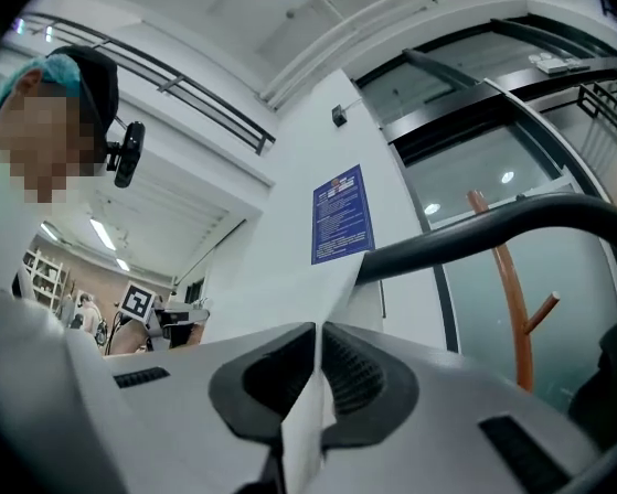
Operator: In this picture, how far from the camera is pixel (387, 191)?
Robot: 58 cm
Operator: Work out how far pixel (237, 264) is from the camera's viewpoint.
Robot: 144 cm
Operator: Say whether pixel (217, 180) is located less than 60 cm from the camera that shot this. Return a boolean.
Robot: False
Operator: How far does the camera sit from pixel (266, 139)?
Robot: 205 cm
